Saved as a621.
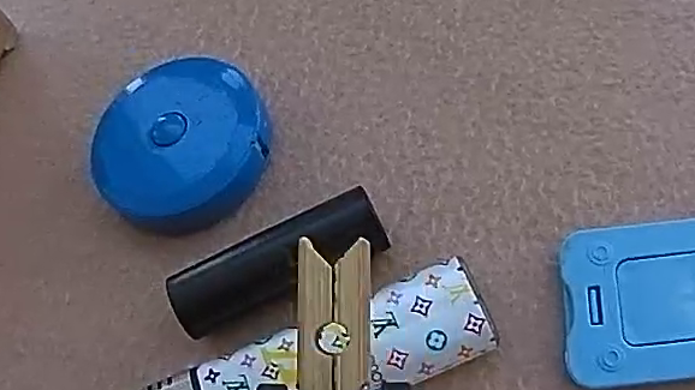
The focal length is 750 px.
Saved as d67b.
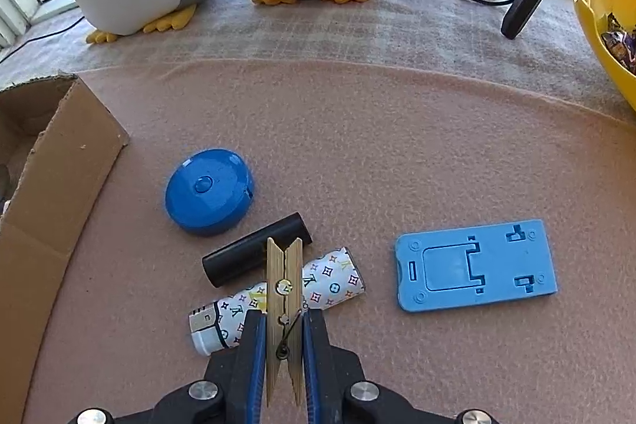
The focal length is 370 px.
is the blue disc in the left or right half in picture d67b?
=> Left.
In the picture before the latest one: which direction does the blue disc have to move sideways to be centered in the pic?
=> Right.
